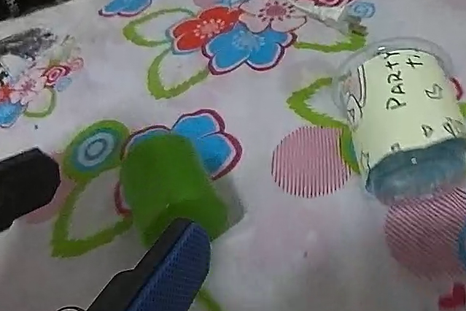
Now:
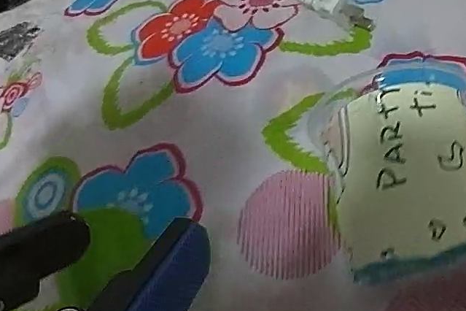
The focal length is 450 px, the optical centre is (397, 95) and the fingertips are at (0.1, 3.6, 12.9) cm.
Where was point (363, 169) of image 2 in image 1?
[376, 99]
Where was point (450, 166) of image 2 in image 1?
[435, 98]
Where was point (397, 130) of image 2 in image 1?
[398, 76]
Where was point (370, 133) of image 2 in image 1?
[380, 77]
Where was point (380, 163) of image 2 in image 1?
[388, 94]
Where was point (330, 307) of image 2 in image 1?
[344, 216]
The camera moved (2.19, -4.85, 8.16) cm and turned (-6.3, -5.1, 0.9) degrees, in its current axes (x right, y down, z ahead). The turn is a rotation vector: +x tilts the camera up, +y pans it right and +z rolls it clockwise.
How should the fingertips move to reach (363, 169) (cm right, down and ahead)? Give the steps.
Match in image 1: (376, 99)
Lens distortion: small
Corrected for the turn = (376, 99) rotated by (6.3, 5.1, -0.9) degrees = (416, 49)
Shift in y = 49 - 169 = -120 px
Pixels from centre = 49 - 95 = -46 px
Depth = (focal length * move down - pixels from centre * move ahead) / shift = (450 * (-4.85) - (-46) * 8.16) / (-120) = (-2182.5 - (-375.36)) / (-120) = -1807.14 / (-120) = 15.1 cm
Right of the camera = (x - centre x) * depth / focal length = (363 - 397) * 15.1 / 450 = -1.1 cm
Down from the camera = (y - centre y) * depth / focal length = (169 - 95) * 15.1 / 450 = 2.5 cm
Offset = (right, down, depth) - fingertips = (-1.1, 2.5, 15.1) - (0.1, 3.6, 12.9) = (-1.2, -1.1, 2.2) cm
Would the fingertips close on that exact spot? no
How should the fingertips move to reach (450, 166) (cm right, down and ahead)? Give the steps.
Match in image 1: (435, 98)
Lens distortion: small
Corrected for the turn = (435, 98) rotated by (6.3, 5.1, -0.9) degrees = (476, 47)
Shift in y = 47 - 166 = -119 px
Pixels from centre = 47 - 95 = -48 px
Depth = (focal length * move down - pixels from centre * move ahead) / shift = (450 * (-4.85) - (-48) * 8.16) / (-119) = (-2182.5 - (-391.68)) / (-119) = -1790.82 / (-119) = 15.0 cm
Right of the camera = (x - centre x) * depth / focal length = (450 - 397) * 15.0 / 450 = 1.8 cm
Down from the camera = (y - centre y) * depth / focal length = (166 - 95) * 15.0 / 450 = 2.4 cm
Offset = (right, down, depth) - fingertips = (1.8, 2.4, 15.0) - (0.1, 3.6, 12.9) = (1.7, -1.2, 2.1) cm
Would the fingertips close on that exact spot? no
